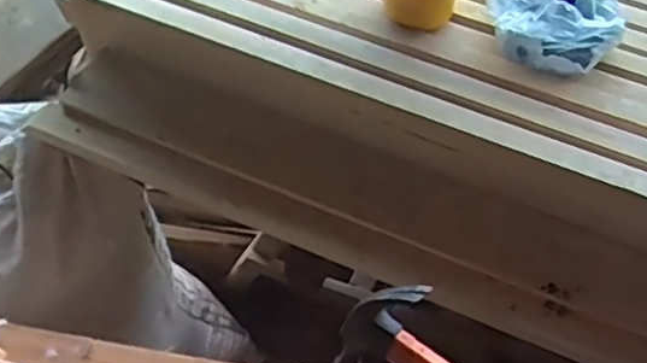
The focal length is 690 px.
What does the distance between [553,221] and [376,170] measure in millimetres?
240

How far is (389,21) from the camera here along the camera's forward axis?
2.860ft

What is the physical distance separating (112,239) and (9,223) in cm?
13.4

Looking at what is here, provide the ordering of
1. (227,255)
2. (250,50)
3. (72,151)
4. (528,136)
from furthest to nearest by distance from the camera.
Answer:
(227,255) → (72,151) → (250,50) → (528,136)

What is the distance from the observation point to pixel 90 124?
0.94 meters

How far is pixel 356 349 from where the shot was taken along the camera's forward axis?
0.63 m

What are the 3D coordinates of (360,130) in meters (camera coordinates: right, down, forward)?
(0.048, -0.065, 0.881)

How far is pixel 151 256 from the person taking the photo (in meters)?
1.18

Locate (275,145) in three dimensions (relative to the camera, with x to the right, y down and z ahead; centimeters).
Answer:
(-6.6, -5.0, 97.1)

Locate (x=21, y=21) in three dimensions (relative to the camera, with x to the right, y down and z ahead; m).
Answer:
(-0.691, -0.370, 1.662)

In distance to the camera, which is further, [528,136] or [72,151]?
[72,151]

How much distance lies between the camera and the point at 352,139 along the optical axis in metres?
0.90

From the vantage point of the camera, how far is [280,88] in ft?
2.89

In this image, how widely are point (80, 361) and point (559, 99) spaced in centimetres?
60.7

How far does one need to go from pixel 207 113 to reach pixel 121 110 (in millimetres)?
123

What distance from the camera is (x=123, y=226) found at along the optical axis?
1058 millimetres

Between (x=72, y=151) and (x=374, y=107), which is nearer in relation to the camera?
(x=374, y=107)

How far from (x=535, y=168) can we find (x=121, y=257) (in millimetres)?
633

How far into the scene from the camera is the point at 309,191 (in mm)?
1010

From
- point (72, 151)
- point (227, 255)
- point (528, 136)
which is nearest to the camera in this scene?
point (528, 136)

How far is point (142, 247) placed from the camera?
3.767ft

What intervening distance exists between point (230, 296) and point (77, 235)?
0.63 meters

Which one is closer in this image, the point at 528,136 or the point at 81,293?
the point at 528,136
